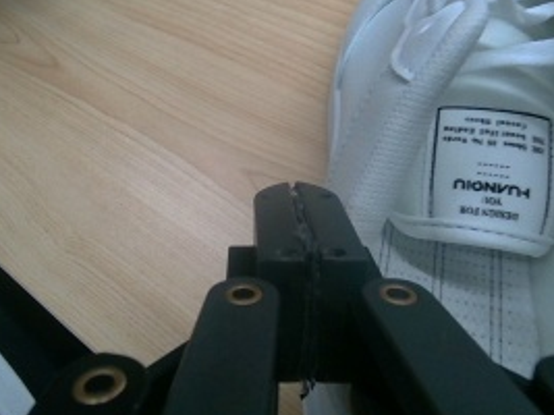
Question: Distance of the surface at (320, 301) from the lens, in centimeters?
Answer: 7.9

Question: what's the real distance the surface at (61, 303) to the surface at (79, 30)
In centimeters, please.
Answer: 17.8

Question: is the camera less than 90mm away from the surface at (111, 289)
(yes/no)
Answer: No

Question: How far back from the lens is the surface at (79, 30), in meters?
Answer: 0.272

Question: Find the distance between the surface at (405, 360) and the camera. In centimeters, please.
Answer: 5.9

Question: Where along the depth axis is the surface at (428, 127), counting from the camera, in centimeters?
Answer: 14.1

